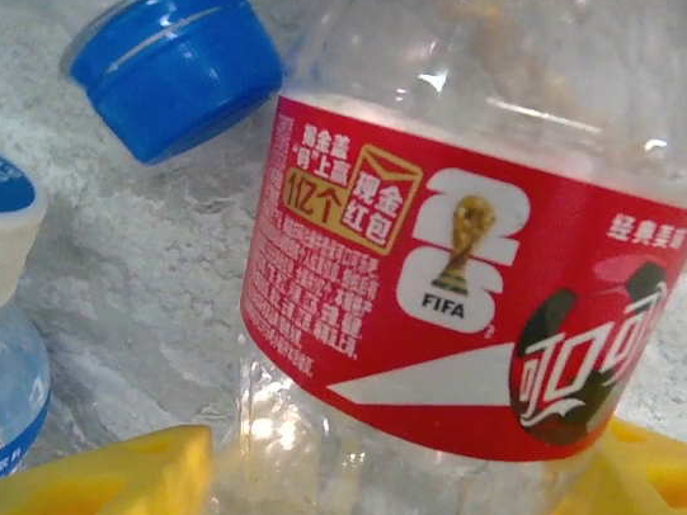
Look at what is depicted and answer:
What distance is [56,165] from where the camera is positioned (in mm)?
116

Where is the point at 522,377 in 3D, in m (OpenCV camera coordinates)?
(0.022, 0.015, 0.060)

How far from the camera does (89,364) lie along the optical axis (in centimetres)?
13.0

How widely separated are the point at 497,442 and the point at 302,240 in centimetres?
3.6

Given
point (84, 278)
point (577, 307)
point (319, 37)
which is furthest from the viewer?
point (84, 278)

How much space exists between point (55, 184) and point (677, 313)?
14.6 cm

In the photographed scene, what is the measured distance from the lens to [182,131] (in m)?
0.076

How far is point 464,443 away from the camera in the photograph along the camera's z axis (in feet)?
0.205

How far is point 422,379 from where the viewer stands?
0.061 m

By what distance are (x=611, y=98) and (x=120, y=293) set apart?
11.9cm

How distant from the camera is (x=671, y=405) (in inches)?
4.50

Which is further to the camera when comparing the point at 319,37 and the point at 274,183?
the point at 319,37

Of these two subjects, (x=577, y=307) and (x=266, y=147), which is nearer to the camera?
(x=577, y=307)

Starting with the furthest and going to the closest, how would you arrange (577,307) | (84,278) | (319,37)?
(84,278)
(319,37)
(577,307)

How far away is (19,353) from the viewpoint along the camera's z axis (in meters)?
0.111

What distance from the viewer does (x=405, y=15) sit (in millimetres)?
99

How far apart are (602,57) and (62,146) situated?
11.8 centimetres

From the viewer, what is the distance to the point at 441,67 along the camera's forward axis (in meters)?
0.100

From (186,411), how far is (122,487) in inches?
2.43

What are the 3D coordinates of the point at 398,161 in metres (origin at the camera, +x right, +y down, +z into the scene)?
(0.006, -0.011, 0.056)

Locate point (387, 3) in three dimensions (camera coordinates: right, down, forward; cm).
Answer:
(0.9, -5.1, 9.9)
